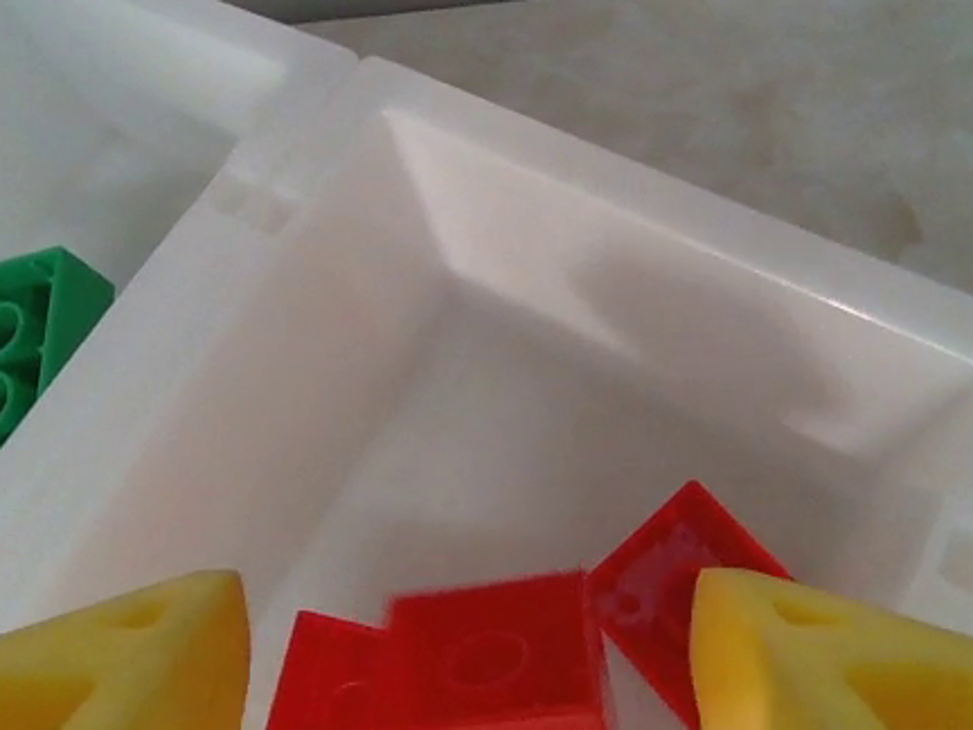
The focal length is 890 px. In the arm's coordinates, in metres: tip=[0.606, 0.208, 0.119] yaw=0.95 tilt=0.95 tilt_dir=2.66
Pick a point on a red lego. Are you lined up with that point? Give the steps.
Red lego: pixel (643, 584)
Spot straight below the gripper: (561, 679)
Error right in the picture ≈ 0.017 m
Error up in the picture ≈ 0.014 m
Picture right, in the arm's axes = (cos(yaw), sin(yaw)) = (cos(0.95), sin(0.95)) = (0.582, 0.813)
Picture up, in the arm's axes = (-sin(yaw), cos(yaw)) = (-0.813, 0.582)
Move = error right · picture right + error up · picture up = 0.017 · (0.582, 0.813) + 0.014 · (-0.813, 0.582) = (-0.001, 0.022) m
Goal = tip + move = (0.606, 0.208) + (-0.001, 0.022) = (0.605, 0.230) m
Length of the move = √((-0.001)² + 0.022²) = 0.022 m
Lined up (within 0.02 m)? 0.022 ≥ 0.02, so no
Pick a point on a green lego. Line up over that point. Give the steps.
Green lego: pixel (7, 325)
Spot straight below the gripper: (561, 679)
Error right in the picture ≈ -0.110 m
Error up in the picture ≈ 0.068 m
Picture right, in the arm's axes = (cos(yaw), sin(yaw)) = (cos(0.95), sin(0.95)) = (0.582, 0.813)
Picture up, in the arm's axes = (-sin(yaw), cos(yaw)) = (-0.813, 0.582)
Move = error right · picture right + error up · picture up = -0.110 · (0.582, 0.813) + 0.068 · (-0.813, 0.582) = (-0.119, -0.050) m
Goal = tip + move = (0.606, 0.208) + (-0.119, -0.050) = (0.487, 0.158) m
Length of the move = √((-0.119)² + (-0.050)²) = 0.129 m
Lined up to begin with (within 0.02 m)? 0.129 ≥ 0.02, so no
